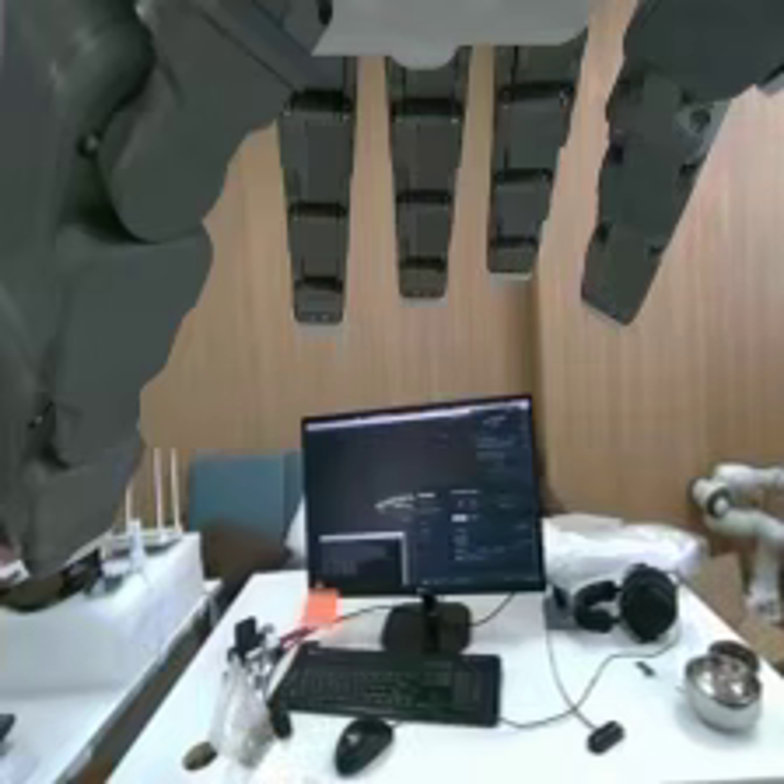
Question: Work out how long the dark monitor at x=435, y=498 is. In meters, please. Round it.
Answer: 0.52 meters

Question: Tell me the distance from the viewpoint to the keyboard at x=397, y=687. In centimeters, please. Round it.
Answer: 93 centimeters

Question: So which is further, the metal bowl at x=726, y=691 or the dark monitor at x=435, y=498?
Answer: the dark monitor

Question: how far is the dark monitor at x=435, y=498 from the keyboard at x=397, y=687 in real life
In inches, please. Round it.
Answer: 12 inches

